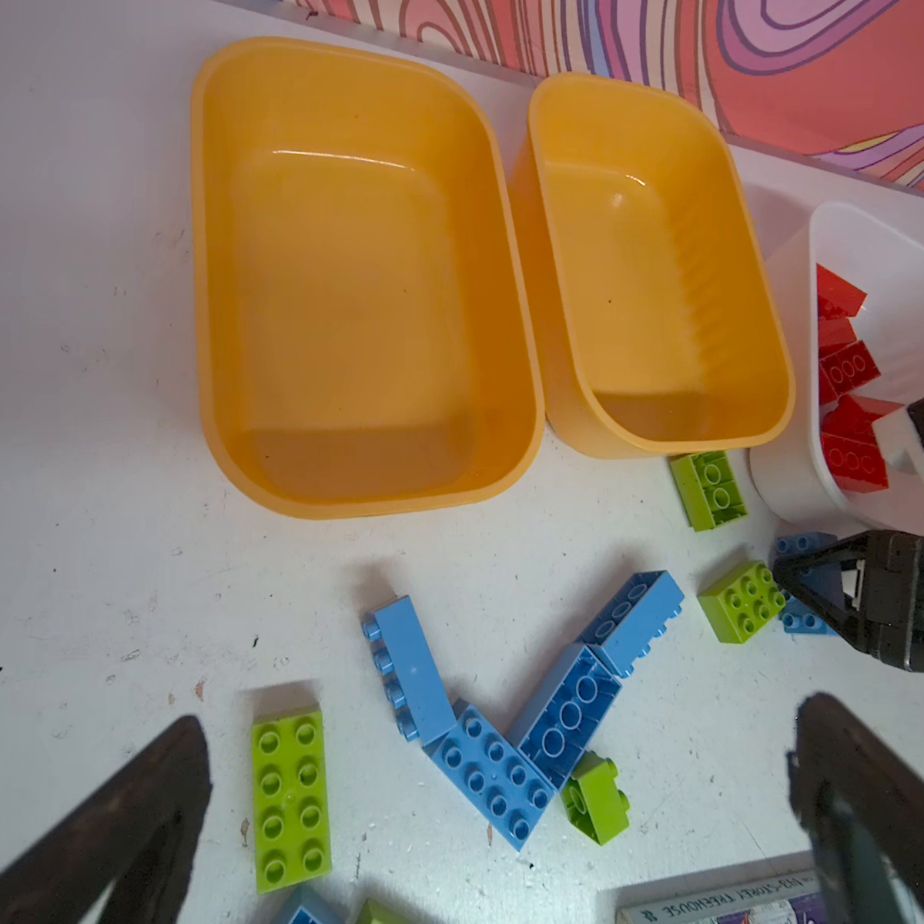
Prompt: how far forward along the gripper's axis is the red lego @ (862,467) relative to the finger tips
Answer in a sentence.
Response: In the pointing direction, the distance still to close between the jaws and the red lego @ (862,467) is 11.1 inches.

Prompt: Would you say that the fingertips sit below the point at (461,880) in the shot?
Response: No.

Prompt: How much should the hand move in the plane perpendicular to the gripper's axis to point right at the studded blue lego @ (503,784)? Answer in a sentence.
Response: Lining the jaws up with the studded blue lego @ (503,784) requires a translation of 0.9 inches right and 6.7 inches down.

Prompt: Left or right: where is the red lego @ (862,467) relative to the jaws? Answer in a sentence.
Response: Compared with the jaws, the red lego @ (862,467) is off to the right.

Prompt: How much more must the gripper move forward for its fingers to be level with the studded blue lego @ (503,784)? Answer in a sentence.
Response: In the gripper's forward direction, the gap from the tips to the studded blue lego @ (503,784) measures 4.1 inches.

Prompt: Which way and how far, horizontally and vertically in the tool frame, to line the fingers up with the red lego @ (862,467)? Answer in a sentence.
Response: The sideways and vertical offset from the gripper's axis to the red lego @ (862,467) is 12.2 inches right and 3.8 inches down.

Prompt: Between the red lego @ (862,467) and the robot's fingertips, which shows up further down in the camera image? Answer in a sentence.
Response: The robot's fingertips are further down in the camera image.

